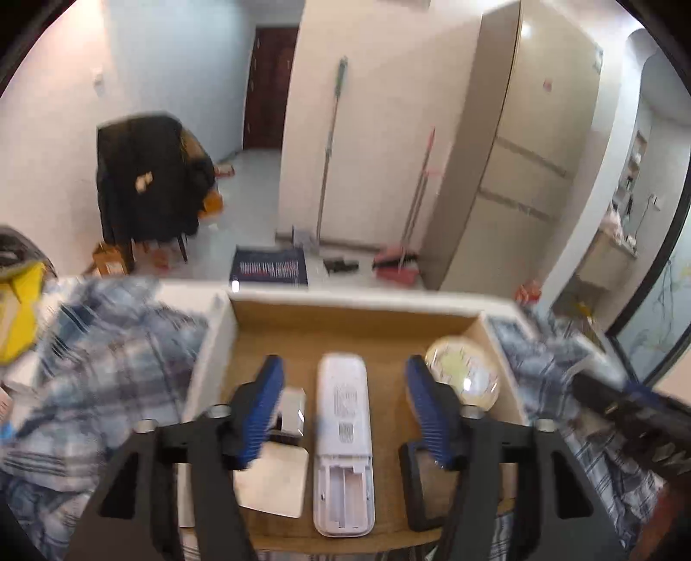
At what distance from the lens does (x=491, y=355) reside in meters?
0.214

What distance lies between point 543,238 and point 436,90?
974mm

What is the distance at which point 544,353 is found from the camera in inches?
10.09

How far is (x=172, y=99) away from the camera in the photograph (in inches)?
59.37

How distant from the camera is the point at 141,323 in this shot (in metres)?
0.192

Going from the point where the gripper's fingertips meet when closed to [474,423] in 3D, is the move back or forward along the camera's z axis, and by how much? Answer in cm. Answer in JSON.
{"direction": "back", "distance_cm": 6.5}

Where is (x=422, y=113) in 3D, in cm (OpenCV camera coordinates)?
(41.6, -96.3, 116.0)

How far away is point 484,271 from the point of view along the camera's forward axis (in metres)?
1.254

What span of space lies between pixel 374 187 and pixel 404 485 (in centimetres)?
150.1

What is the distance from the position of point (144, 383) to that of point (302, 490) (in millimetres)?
145

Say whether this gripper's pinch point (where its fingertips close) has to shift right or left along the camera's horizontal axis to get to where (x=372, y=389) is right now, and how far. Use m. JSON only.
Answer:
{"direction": "right", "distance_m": 0.022}

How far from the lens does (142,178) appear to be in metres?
0.864

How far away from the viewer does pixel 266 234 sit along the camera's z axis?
5.805ft

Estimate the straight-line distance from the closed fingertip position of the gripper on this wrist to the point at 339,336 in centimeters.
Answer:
10.8

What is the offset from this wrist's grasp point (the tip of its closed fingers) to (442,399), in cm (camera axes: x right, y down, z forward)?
(3.3, 0.2, -5.0)

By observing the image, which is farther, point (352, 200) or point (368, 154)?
point (352, 200)

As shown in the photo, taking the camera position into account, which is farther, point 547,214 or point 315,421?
point 547,214

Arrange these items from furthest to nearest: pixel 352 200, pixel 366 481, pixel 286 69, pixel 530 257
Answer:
pixel 286 69 → pixel 352 200 → pixel 530 257 → pixel 366 481

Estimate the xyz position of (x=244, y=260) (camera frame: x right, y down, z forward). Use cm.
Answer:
(-59.7, -18.4, 148.6)

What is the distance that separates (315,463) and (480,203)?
3.863 feet

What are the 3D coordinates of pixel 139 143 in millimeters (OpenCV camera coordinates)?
(-920, -661, 778)

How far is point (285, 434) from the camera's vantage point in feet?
0.457

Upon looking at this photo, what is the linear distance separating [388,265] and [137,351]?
1475 mm

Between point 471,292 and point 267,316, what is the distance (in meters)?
1.360

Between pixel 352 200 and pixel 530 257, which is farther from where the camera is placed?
pixel 352 200

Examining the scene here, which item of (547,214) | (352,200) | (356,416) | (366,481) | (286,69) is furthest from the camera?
(286,69)

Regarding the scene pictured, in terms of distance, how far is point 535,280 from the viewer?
1.434 m
